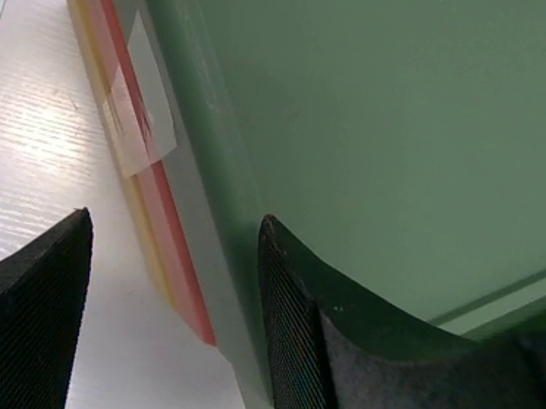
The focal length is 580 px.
Let me know the depth of the spot at pixel x=119, y=308.
1) 36.6 cm 2) 18.2 cm 3) 25.8 cm
Answer: 1
Camera-to-spot at pixel x=424, y=27 range?
1) 30.1 cm 2) 18.3 cm
Answer: 2
Looking at this photo, would you say the spot at pixel x=50, y=343 is nearer to the camera than the spot at pixel x=377, y=166?
1) No 2) Yes
Answer: 2
From where this photo was taken, how far away is the spot at pixel x=169, y=81?
1) 5.4 cm 2) 15.1 cm 3) 9.0 cm
Answer: 2
I'd like the distance from the camera to the spot at pixel x=146, y=406.
1) 37.2 cm 2) 56.4 cm 3) 129.7 cm 4) 85.6 cm
Answer: 1
Estimate the distance between the camera and the spot at pixel x=176, y=154.
1) 8.6 cm 2) 34.9 cm 3) 17.3 cm
Answer: 3
